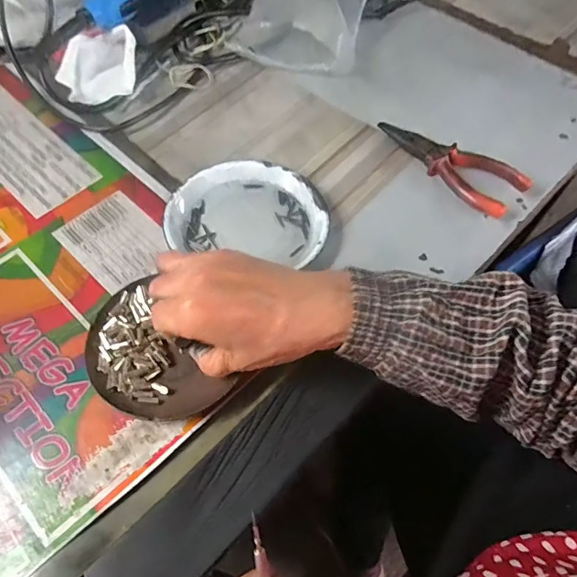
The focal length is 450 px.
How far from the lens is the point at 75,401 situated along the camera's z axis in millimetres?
305

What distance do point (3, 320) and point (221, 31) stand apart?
0.404 metres

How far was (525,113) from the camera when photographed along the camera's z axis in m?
0.497

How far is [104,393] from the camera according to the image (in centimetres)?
29.3

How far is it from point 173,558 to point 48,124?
1.392ft

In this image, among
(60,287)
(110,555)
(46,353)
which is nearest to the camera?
(110,555)

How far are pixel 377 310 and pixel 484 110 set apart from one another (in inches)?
13.31

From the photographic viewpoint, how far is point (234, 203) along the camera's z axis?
1.360 ft

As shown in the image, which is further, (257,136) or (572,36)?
(572,36)

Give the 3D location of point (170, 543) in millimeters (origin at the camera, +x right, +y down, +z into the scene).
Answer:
(-71, 152, 246)

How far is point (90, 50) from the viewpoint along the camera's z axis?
499mm

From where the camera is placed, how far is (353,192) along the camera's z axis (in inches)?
17.07

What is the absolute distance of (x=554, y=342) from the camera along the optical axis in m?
0.265

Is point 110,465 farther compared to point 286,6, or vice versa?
point 286,6

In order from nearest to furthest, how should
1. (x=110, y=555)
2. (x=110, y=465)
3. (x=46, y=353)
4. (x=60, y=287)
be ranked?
(x=110, y=555), (x=110, y=465), (x=46, y=353), (x=60, y=287)

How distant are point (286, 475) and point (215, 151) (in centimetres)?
31.4

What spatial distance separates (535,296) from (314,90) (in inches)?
12.67

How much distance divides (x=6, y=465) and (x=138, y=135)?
32.5 centimetres

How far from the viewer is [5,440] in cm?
28.9

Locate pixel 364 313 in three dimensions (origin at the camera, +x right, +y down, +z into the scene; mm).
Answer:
(42, 17, 256)

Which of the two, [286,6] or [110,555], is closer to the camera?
[110,555]

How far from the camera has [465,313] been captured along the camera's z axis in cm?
27.7

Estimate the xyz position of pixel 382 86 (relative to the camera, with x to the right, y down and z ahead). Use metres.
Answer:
(0.099, -0.208, 0.521)
